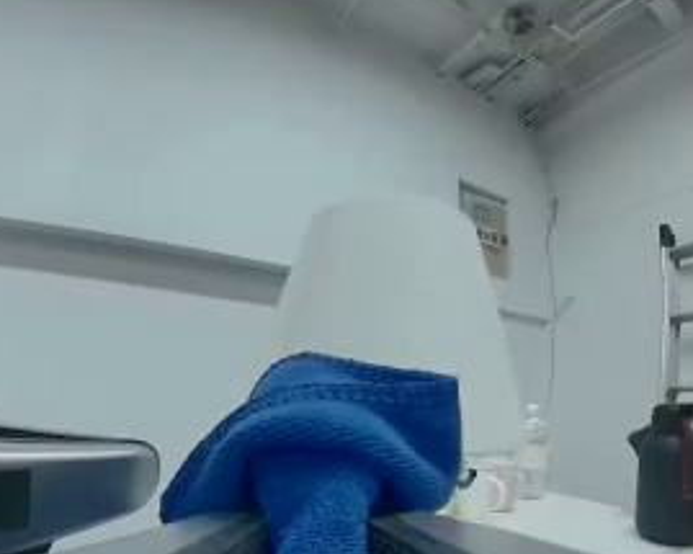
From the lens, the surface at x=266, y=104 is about 73 inches away.
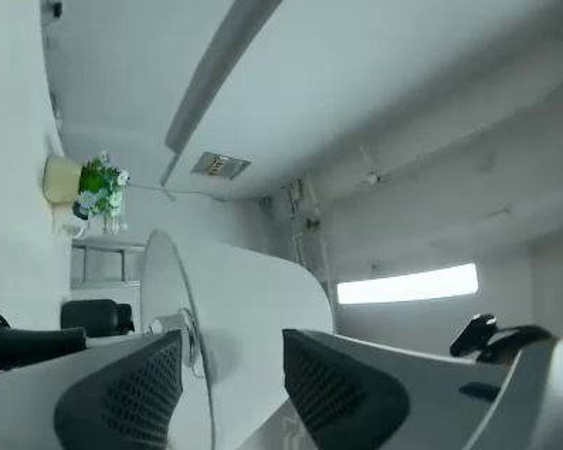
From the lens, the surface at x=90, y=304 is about 18 inches away.
